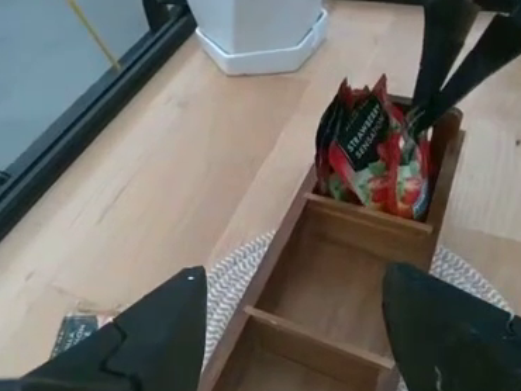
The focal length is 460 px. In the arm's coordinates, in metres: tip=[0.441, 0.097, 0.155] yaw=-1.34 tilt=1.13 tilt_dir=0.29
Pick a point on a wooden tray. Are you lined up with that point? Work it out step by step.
Wooden tray: at (299, 379)
Spot straight below the gripper: below the picture
Offset right in the picture: about 0.000 m
Offset up in the picture: about 0.036 m
Picture right, in the arm's axes = (cos(yaw), sin(yaw)) = (cos(-1.34), sin(-1.34)) = (0.229, -0.973)
Picture up, in the arm's axes = (-sin(yaw), cos(yaw)) = (0.973, 0.229)
Move = offset right * picture right + offset up * picture up = 0.000 * (0.229, -0.973) + 0.036 * (0.973, 0.229) = (0.035, 0.008) m
Target = tip + move = (0.441, 0.097) + (0.035, 0.008) = (0.476, 0.105) m
Distance to move = sqrt(0.035^2 + 0.008^2) = 0.036 m
Lined up (within 0.02 m)? 0.036 >= 0.02, so no
